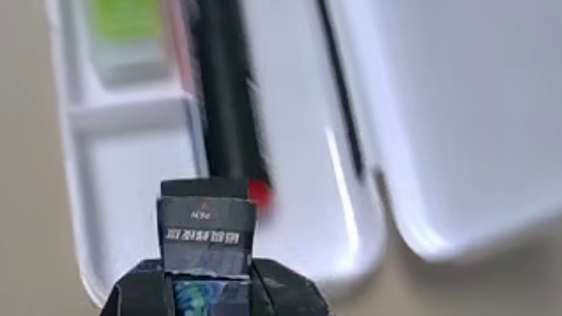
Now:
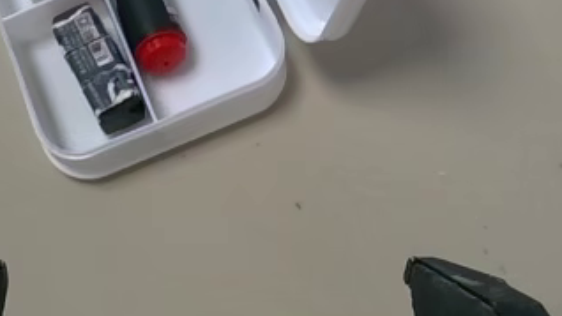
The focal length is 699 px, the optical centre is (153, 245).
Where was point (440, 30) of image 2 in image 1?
[536, 258]
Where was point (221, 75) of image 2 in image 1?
[302, 244]
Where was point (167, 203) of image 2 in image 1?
out of view
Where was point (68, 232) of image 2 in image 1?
out of view
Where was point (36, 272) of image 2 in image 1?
out of view
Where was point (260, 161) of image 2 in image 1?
out of view
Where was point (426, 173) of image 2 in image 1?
out of view
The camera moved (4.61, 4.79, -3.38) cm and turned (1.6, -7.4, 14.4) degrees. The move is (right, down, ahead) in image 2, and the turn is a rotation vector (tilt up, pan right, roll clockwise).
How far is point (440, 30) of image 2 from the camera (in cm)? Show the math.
Match in image 1: (536, 258)
Lens distortion: small
Without the rotation = (536, 258) rotated by (-1.6, 7.4, -14.4) degrees = (654, 164)
Disparity in x = 654 - 440 = 214 px
Pixels from centre = 654 - 153 = 501 px
Depth = (focal length · move right - pixels from centre · move ahead) / disparity = (699 · 4.61 - 501 · (-3.38)) / 214 = (3222.39 - (-1693.38)) / 214 = 4915.77 / 214 = 23.0 cm
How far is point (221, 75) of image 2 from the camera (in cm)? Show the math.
Match in image 1: (302, 244)
Lens distortion: small
Without the rotation = (302, 244) rotated by (-1.6, 7.4, -14.4) degrees = (396, 214)
Disparity in x = 396 - 221 = 175 px
Pixels from centre = 396 - 153 = 243 px
Depth = (focal length · move right - pixels from centre · move ahead) / disparity = (699 · 4.61 - 243 · (-3.38)) / 175 = (3222.39 - (-821.34)) / 175 = 4043.73 / 175 = 23.1 cm
